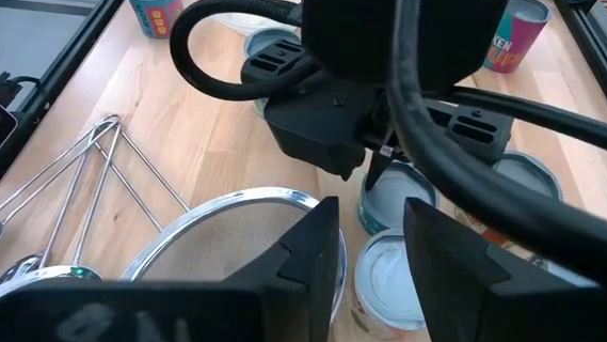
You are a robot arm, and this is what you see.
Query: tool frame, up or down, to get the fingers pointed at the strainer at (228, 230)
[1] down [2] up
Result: 1
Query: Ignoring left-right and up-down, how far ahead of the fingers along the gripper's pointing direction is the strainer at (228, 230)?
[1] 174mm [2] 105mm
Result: 1
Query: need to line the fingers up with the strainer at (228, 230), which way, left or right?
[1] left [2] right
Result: 1
